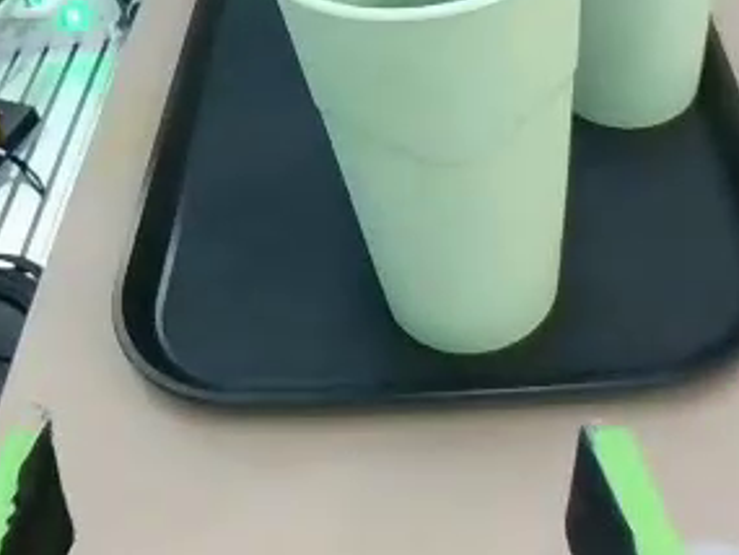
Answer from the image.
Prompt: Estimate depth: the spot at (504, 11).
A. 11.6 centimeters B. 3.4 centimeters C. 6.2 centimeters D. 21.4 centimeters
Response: D

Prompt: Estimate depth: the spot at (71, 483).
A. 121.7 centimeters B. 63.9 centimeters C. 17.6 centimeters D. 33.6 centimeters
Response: D

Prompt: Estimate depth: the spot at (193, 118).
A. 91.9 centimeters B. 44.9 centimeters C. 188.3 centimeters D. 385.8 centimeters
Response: B

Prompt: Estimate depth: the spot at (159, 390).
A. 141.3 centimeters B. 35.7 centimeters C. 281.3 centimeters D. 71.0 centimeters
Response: B

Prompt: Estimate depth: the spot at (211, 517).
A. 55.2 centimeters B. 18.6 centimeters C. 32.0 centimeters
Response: C

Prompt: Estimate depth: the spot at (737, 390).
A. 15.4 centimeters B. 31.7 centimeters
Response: B

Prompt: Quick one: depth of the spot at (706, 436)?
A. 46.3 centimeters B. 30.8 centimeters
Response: B

